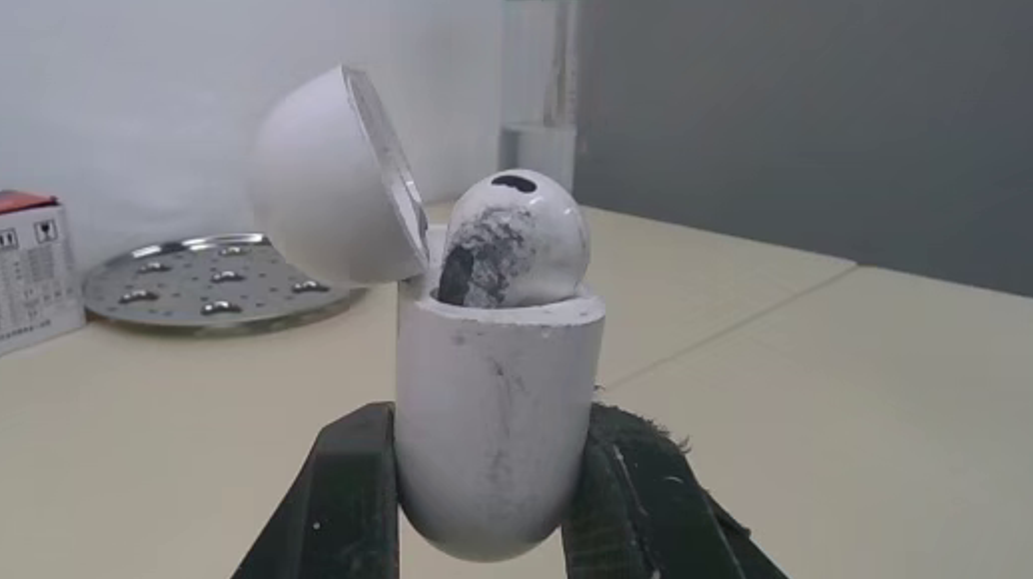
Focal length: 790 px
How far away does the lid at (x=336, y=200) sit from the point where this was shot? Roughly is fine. 7 centimeters
